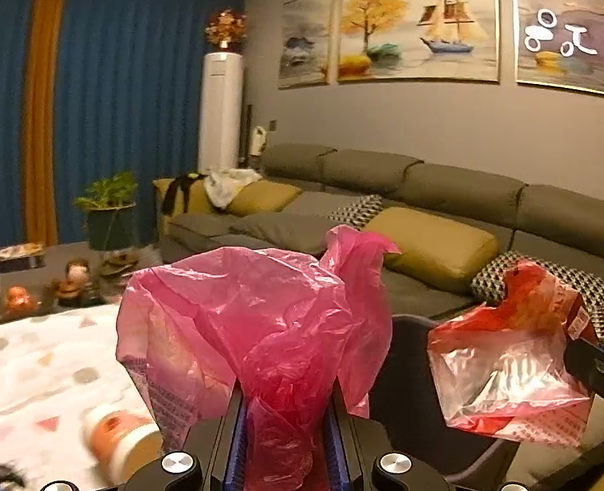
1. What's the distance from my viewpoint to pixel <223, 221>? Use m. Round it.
2.44 m.
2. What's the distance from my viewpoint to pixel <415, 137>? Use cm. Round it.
224 cm.
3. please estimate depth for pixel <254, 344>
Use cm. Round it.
11 cm.
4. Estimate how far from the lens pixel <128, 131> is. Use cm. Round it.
300 cm.
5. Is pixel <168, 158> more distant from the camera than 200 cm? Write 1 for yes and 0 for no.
1
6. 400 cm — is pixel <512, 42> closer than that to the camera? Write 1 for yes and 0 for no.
1
